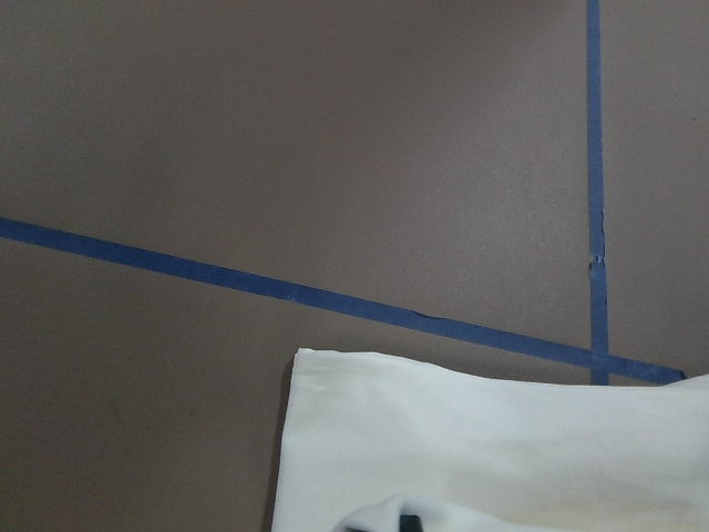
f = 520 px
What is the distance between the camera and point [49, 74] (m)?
0.291 metres

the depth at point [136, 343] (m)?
0.241 metres

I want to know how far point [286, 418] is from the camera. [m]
0.232 metres

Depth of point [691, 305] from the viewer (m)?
0.291 metres

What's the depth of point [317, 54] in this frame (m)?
0.321 metres

